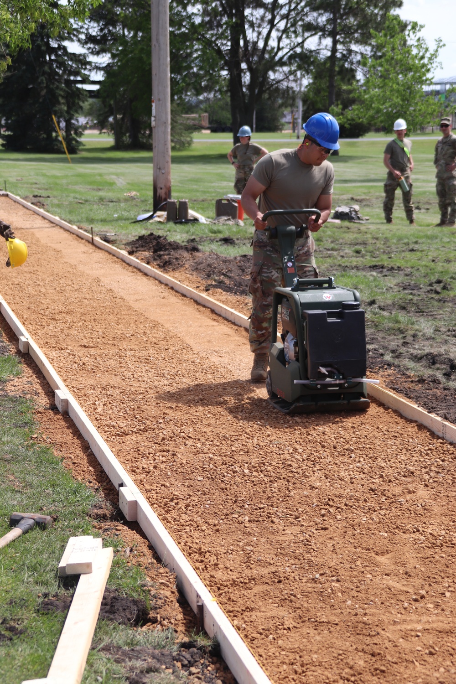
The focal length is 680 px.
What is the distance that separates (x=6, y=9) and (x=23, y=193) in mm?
11454

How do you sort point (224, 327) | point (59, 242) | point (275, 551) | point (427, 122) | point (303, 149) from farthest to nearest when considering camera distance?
1. point (427, 122)
2. point (59, 242)
3. point (224, 327)
4. point (303, 149)
5. point (275, 551)

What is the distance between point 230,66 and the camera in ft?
145

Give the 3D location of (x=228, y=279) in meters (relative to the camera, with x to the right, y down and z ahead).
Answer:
(0.01, -0.98, 10.55)

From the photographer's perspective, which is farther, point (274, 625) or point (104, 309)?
point (104, 309)

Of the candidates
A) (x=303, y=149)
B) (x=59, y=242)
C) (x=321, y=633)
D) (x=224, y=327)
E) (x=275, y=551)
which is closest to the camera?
(x=321, y=633)

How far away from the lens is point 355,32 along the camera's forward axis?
4681 cm

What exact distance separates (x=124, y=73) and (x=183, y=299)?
39908mm

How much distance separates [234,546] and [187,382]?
2.76m

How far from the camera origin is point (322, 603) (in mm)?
3195

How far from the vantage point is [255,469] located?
179 inches

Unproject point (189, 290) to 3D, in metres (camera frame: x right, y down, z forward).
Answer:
(-0.55, -0.73, 9.64)

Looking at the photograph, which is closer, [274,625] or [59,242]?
[274,625]

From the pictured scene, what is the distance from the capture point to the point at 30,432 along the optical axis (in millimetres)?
5145

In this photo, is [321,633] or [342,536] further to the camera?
[342,536]

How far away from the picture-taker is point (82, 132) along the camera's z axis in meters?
46.5

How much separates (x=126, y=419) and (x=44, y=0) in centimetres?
840

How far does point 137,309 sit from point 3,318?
169 centimetres

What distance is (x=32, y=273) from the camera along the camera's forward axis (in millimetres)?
11039

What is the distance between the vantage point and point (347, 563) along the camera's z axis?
11.5ft

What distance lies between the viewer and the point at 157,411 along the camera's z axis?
18.3 ft

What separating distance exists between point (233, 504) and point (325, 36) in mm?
48185

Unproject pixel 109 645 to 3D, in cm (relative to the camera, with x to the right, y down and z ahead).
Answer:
(-50, 127, 284)
